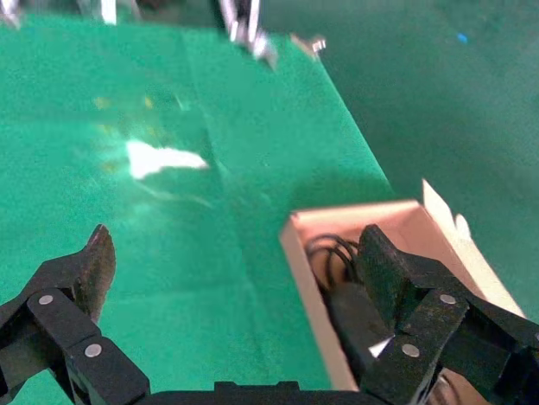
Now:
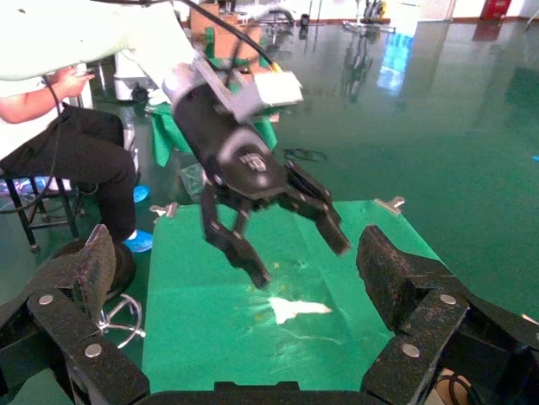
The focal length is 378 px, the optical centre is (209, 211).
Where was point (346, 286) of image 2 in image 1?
[233, 136]
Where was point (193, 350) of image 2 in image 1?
[0, 206]
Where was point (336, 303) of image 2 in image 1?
[216, 157]
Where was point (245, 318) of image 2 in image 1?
[87, 167]
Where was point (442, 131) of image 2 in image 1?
out of view
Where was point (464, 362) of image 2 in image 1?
on the gripper
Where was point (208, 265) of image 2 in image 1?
[50, 94]
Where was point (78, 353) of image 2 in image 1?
on the gripper
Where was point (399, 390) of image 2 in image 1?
on the gripper
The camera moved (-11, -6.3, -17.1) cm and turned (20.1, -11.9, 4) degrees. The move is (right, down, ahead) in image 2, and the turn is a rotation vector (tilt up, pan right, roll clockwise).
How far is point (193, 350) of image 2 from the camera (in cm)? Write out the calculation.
Match in image 1: (0, 206)
Lens distortion: small
With the camera's turn undone = (0, 206) rotated by (-20.1, 11.9, -4) degrees = (89, 350)
Disparity in x = 89 - 193 = -104 px
Pixels from centre = 89 - 209 = -120 px
Depth = (focal length * move right - pixels from centre * move ahead) / disparity = (378 * (-11) - (-120) * (-17.1)) / (-104) = (-4158 - 2052) / (-104) = -6210 / (-104) = 59.7 cm
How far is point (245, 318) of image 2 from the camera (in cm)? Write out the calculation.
Match in image 1: (87, 167)
Lens distortion: small
With the camera's turn undone = (87, 167) rotated by (-20.1, 11.9, -4) degrees = (170, 307)
Disparity in x = 170 - 245 = -75 px
Pixels from centre = 170 - 209 = -39 px
Depth = (focal length * move right - pixels from centre * move ahead) / disparity = (378 * (-11) - (-39) * (-17.1)) / (-75) = (-4158 - 666.9) / (-75) = -4824.9 / (-75) = 64.3 cm
